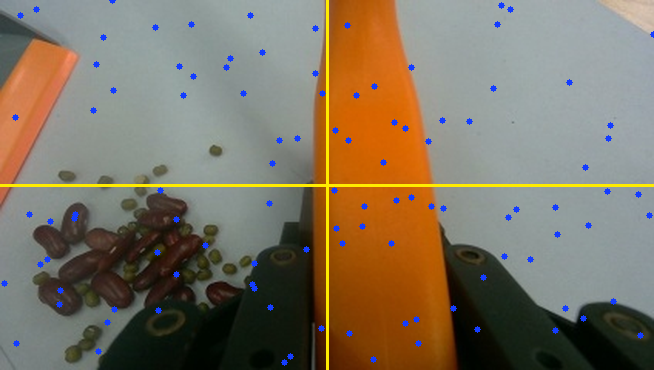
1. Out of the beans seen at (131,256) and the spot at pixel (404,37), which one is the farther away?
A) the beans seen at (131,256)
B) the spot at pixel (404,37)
B) the spot at pixel (404,37)
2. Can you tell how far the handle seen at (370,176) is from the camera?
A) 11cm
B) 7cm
B) 7cm
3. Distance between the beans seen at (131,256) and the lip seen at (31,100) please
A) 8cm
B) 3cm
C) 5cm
A) 8cm
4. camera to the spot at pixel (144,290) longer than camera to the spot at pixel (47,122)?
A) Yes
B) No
B) No
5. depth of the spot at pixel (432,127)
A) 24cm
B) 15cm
B) 15cm
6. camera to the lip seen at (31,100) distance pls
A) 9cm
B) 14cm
B) 14cm
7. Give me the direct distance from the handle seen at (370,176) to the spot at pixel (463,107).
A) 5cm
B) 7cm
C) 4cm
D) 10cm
D) 10cm
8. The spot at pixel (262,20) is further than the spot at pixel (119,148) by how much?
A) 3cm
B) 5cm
A) 3cm
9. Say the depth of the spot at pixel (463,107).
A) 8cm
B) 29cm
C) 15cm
C) 15cm
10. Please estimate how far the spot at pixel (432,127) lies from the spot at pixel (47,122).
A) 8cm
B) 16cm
B) 16cm
